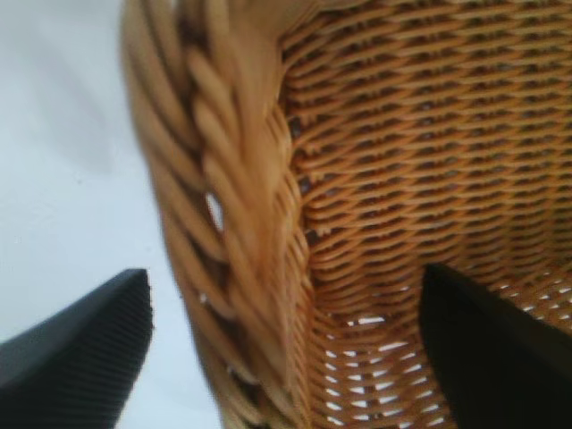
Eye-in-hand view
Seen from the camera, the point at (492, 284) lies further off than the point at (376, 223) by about 1.1 inches.
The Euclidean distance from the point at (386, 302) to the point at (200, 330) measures 4.7 inches.
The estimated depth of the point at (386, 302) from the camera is 7.3 inches.
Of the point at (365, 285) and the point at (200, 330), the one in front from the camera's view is the point at (200, 330).
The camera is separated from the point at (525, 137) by 6.7 inches.
